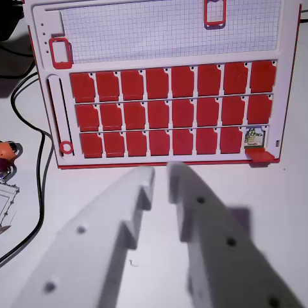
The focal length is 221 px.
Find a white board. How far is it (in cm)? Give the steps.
Pixel: (286, 96)
Edge pixels: (40, 83), (290, 83)
Apparent size = 290 − 40 = 250 px
True size ≈ 30.3 cm
Depth = focal length × true size / apparent size = 221 × 30.3 / 250 = 26.8 cm
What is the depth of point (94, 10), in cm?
24.9
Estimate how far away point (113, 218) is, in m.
0.069
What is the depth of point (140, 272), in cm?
26.0
